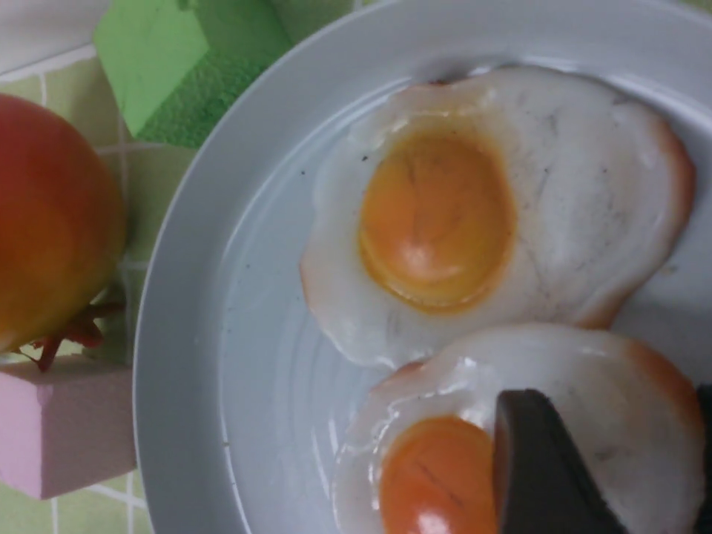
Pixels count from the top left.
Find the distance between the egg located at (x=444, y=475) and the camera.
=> around 5 in
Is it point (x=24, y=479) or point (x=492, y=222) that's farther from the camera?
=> point (x=24, y=479)
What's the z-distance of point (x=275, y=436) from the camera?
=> around 8 in
